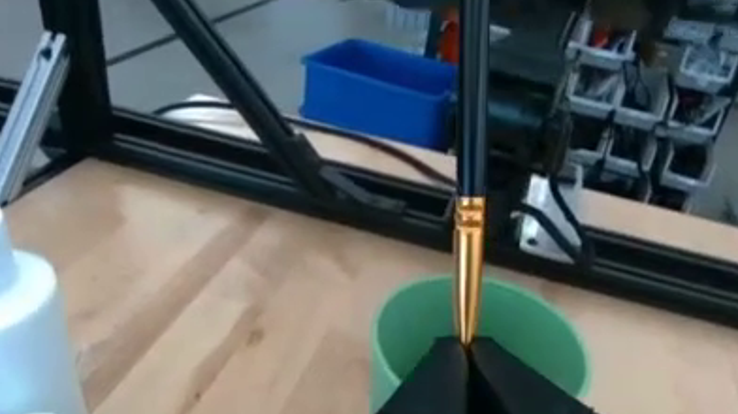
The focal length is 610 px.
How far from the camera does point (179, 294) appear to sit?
0.42m

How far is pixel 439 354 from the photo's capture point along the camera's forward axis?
0.09 metres

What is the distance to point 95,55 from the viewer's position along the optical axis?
0.53 m

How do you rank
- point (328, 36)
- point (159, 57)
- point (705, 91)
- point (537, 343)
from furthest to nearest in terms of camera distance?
1. point (328, 36)
2. point (159, 57)
3. point (705, 91)
4. point (537, 343)

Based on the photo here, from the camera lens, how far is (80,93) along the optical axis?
0.54 m

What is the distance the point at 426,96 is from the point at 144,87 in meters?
1.32

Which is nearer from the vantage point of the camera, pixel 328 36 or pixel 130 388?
pixel 130 388

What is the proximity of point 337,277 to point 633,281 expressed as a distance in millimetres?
231

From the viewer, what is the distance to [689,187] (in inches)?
75.78

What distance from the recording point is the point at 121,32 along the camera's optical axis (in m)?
3.13

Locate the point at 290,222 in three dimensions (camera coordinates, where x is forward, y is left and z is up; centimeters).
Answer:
(51.4, 6.4, -1.4)

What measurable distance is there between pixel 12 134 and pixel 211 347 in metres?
0.26

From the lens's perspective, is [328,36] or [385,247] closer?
[385,247]

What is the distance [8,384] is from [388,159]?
457mm

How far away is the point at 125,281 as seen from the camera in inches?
16.80

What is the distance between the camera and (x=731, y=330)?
0.45 meters

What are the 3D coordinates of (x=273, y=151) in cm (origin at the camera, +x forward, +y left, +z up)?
(50.5, 7.6, 4.4)

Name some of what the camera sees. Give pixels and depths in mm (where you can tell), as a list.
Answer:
- green cup (529,339): 253 mm
- gold ferrule (467,283): 106 mm
- thin dark-handled brush (469,104)
